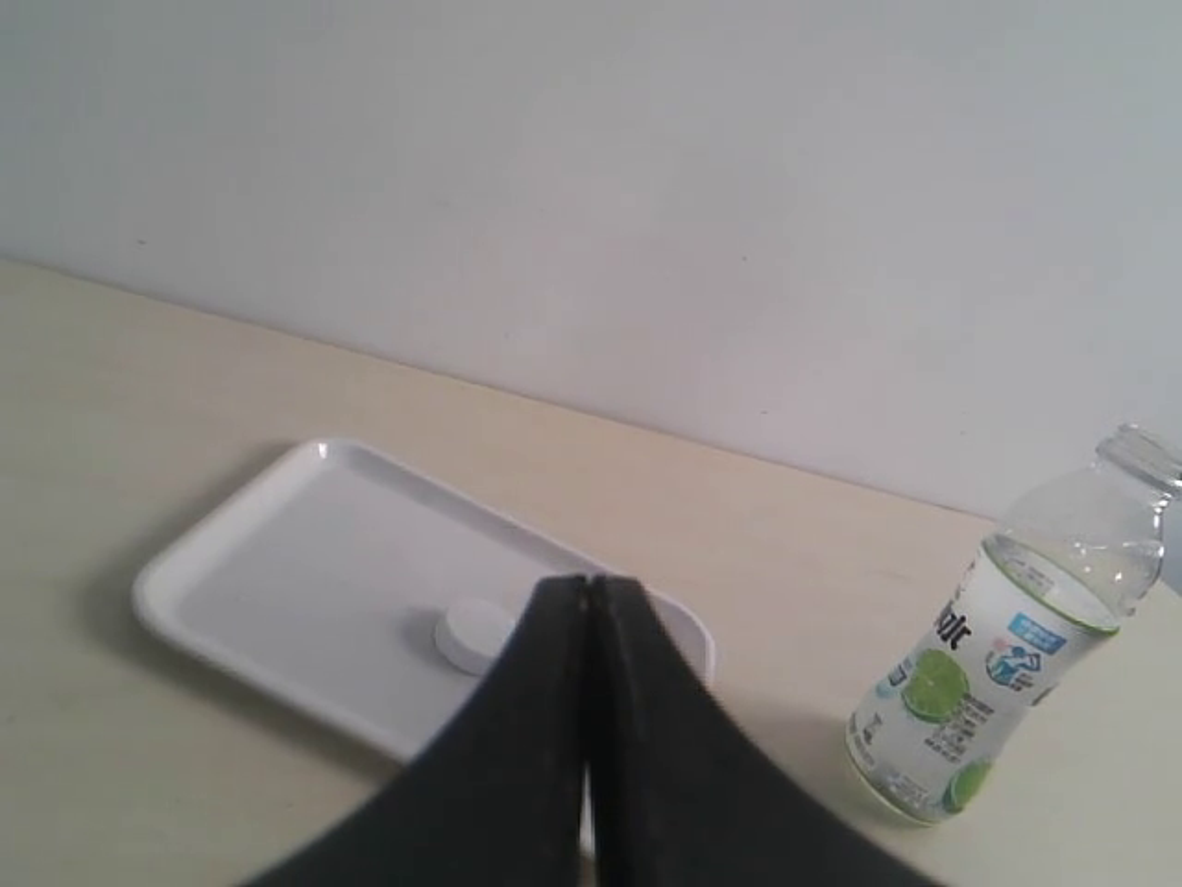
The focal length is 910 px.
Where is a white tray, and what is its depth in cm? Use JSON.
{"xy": [242, 562], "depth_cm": 42.6}
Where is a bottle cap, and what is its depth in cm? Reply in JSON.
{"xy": [468, 636], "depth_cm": 42.8}
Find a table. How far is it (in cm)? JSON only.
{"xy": [111, 370], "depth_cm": 51.8}
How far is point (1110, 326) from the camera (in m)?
0.795
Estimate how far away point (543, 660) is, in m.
0.093
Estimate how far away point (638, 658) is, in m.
0.093
